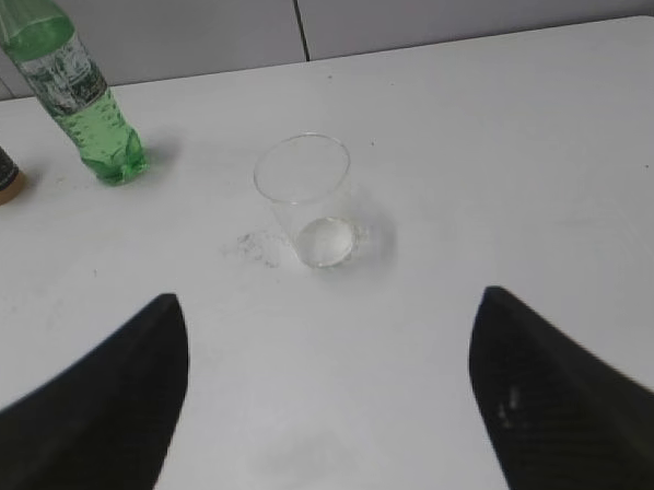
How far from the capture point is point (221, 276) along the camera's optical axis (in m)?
0.463

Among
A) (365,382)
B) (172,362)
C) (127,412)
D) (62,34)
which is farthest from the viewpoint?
(62,34)

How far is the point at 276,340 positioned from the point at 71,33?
314mm

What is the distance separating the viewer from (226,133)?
579mm

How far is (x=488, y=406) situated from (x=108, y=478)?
0.239ft

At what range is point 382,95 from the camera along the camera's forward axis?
56.9cm

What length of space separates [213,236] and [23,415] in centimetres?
42.3

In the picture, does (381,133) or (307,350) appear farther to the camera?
(381,133)

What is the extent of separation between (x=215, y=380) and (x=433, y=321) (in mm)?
167

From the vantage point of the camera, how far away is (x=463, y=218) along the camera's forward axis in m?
0.454

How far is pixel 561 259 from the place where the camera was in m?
0.414

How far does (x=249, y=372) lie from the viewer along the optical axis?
1.322 feet

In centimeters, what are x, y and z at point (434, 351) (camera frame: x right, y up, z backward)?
(7.7, -7.6, -38.7)

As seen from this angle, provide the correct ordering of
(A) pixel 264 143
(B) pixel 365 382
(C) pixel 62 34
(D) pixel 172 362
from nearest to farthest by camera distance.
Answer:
1. (D) pixel 172 362
2. (B) pixel 365 382
3. (C) pixel 62 34
4. (A) pixel 264 143

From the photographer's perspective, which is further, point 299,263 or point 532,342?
point 299,263

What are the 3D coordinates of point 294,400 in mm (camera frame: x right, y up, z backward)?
(-23, -109, -384)

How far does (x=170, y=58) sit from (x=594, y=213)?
49.8 centimetres

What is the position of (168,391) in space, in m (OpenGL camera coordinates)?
(-0.031, -0.029, -0.108)

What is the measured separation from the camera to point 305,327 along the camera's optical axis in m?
0.417

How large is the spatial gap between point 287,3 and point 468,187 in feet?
0.960

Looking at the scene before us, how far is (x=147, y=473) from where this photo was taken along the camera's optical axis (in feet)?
0.325

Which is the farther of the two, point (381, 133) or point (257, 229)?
point (381, 133)

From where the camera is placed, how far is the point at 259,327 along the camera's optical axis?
0.424 metres
